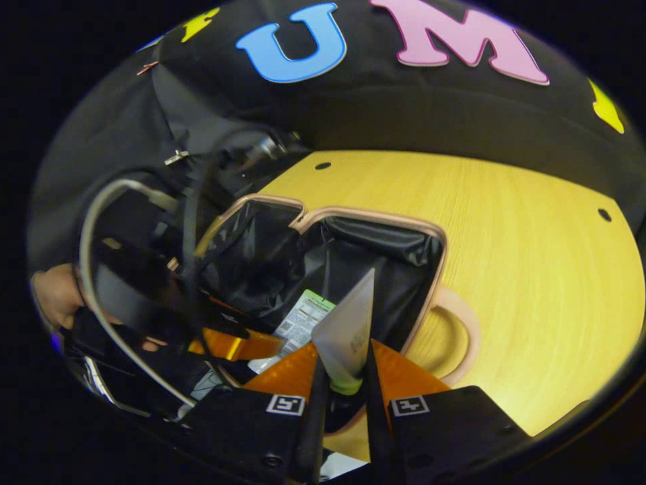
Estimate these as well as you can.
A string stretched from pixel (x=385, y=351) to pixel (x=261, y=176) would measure 32.6 inches.
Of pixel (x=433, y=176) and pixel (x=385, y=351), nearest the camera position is pixel (x=385, y=351).
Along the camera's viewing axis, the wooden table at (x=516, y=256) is 9.3 inches out.
